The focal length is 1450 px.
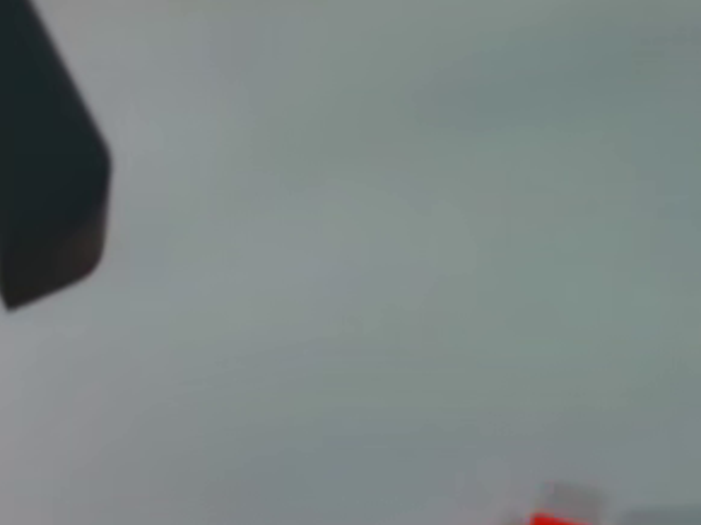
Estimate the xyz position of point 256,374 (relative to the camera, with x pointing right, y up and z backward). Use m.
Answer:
(-0.015, -0.018, -0.233)

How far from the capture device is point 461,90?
255mm

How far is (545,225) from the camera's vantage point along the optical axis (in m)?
0.24

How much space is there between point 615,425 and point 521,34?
0.08m

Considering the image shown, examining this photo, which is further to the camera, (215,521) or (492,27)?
(492,27)

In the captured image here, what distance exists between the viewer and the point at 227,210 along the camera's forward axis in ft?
0.81

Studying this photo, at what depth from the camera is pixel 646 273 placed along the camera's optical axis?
9.28 inches

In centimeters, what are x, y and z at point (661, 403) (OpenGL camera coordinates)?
(4.9, -2.2, -22.5)

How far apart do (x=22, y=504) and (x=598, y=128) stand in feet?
0.37

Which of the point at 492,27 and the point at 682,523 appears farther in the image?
the point at 492,27

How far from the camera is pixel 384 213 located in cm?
24.5

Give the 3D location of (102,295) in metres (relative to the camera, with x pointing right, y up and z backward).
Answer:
(-0.040, -0.005, -0.242)

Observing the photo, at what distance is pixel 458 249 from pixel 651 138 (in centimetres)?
3.9

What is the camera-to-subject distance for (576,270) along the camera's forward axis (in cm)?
23.7

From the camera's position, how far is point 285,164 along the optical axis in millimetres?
251

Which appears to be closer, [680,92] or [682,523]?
[682,523]

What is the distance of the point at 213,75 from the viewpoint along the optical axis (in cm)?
26.0

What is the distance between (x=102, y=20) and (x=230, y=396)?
77 millimetres

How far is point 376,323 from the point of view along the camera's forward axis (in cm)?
23.6

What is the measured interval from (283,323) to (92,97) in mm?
56

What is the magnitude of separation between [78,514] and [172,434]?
18 mm
